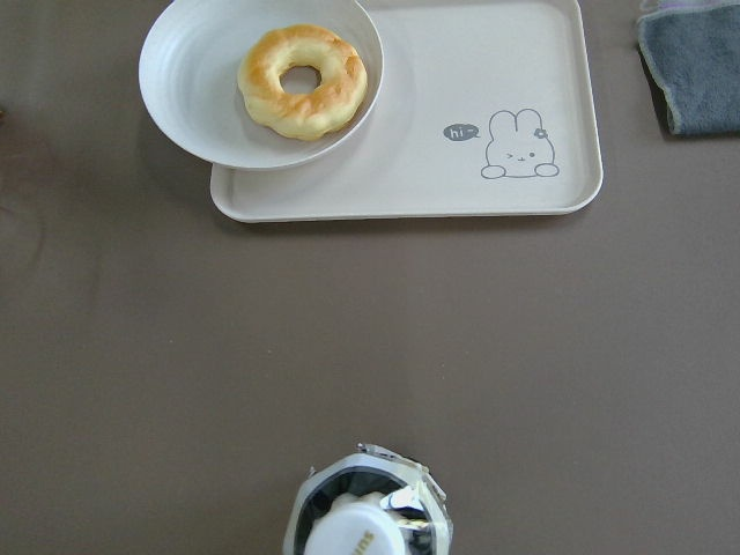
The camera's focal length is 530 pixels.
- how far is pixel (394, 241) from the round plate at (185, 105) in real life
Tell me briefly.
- Roughly 21.1 cm.
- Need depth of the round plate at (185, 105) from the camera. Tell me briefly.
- Approximately 44.7 cm.
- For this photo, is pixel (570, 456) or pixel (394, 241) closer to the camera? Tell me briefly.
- Going with pixel (570, 456).
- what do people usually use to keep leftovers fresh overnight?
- a fridge
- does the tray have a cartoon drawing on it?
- yes, it does
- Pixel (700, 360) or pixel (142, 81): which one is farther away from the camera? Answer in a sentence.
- Pixel (142, 81), it's more distant.
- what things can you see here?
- a ring-shaped bread, a white bowl, a tray with a bunny, a folded cloth, part of the gripper
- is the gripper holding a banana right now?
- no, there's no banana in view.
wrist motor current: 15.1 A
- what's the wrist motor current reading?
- the wrist motor current is 15.1 A.
